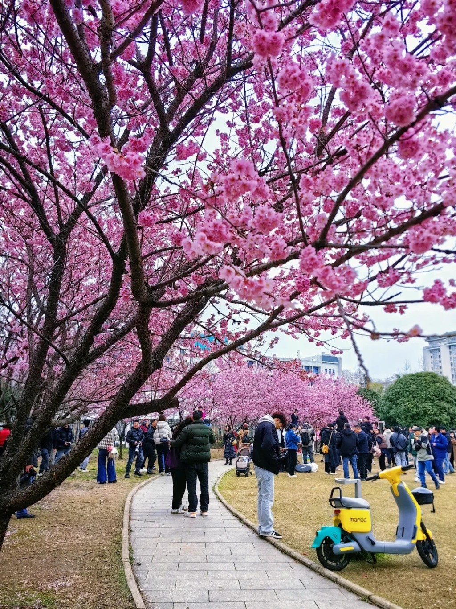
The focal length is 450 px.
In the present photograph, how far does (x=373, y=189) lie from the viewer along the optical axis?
3096mm

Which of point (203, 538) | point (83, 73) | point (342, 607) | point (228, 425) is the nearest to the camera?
point (83, 73)

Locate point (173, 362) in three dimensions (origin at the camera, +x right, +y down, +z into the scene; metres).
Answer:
(-1.44, 1.52, 11.90)

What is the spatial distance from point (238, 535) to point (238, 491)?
4030mm

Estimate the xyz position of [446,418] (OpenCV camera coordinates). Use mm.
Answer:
(13551, 7059, 27938)

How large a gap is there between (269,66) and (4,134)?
140 inches

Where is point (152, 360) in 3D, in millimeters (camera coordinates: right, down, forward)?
(-691, 510, 4145)

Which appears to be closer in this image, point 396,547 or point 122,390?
point 122,390

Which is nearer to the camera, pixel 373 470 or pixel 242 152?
pixel 242 152

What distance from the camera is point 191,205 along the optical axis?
207 inches

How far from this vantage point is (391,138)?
6.96 feet

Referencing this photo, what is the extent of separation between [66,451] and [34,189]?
9455 millimetres

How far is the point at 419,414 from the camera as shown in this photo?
29109mm

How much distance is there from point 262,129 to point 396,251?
268 centimetres

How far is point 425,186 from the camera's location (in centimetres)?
302

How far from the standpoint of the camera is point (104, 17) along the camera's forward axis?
115 inches

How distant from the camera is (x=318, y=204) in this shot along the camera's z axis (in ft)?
12.5

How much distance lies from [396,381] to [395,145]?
31.7 metres

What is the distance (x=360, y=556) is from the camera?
519cm

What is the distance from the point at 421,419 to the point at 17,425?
29.0m

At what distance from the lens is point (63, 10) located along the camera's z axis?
9.01 ft

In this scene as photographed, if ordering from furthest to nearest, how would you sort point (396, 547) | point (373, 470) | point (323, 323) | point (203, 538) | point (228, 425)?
point (228, 425) → point (373, 470) → point (323, 323) → point (203, 538) → point (396, 547)

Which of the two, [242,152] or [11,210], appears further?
[11,210]
